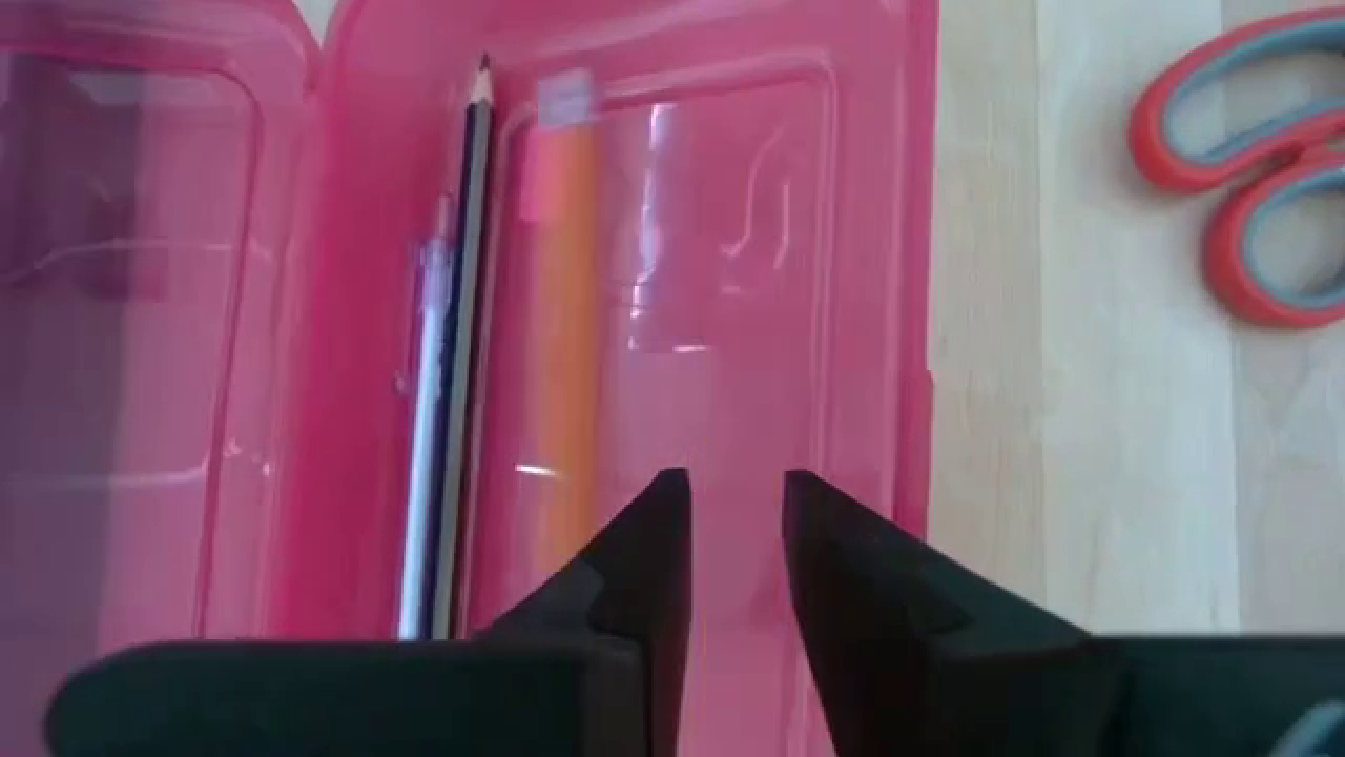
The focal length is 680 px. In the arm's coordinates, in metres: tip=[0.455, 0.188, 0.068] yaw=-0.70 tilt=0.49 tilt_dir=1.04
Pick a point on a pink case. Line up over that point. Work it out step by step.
Pink case: at (207, 266)
Going straight down, the gripper lands at: (740, 492)
Gap right in the picture: about -0.143 m
Gap up in the picture: about 0.060 m
Picture right, in the arm's axes = (cos(yaw), sin(yaw)) = (cos(-0.70), sin(-0.70)) = (0.765, -0.644)
Picture up, in the arm's axes = (-sin(yaw), cos(yaw)) = (0.644, 0.765)
Move = gap right * picture right + gap up * picture up = -0.143 * (0.765, -0.644) + 0.060 * (0.644, 0.765) = (-0.071, 0.138) m
New position = tip + move = (0.455, 0.188) + (-0.071, 0.138) = (0.384, 0.326) m
Distance to move = sqrt((-0.071)^2 + 0.138^2) = 0.155 m
Lined up before moving (within 0.02 m)? 0.155 >= 0.02, so no
